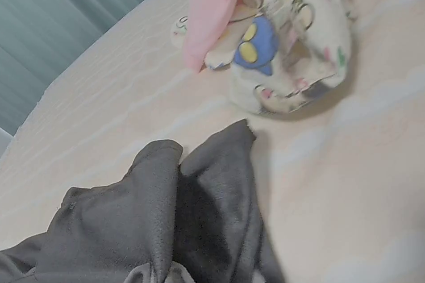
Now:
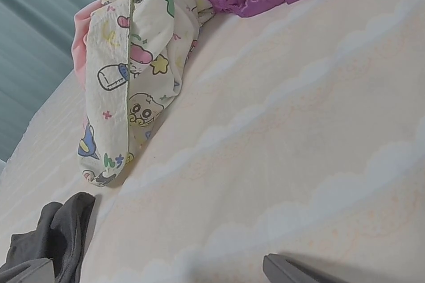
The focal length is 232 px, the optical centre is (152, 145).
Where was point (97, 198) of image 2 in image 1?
[261, 137]
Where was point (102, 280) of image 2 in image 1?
[354, 264]
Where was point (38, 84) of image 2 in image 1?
[55, 53]
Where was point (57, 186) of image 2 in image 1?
[131, 137]
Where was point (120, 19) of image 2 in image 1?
out of view
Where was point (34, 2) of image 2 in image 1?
out of view
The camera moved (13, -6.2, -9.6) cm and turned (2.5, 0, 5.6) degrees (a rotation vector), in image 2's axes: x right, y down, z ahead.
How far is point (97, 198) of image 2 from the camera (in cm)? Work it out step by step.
Match in image 1: (261, 137)
Lens distortion: too large to triangulate
Depth ≈ 23.9 cm
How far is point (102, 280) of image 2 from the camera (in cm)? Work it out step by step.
Match in image 1: (354, 264)
Lens distortion: too large to triangulate
Depth ≈ 16.6 cm
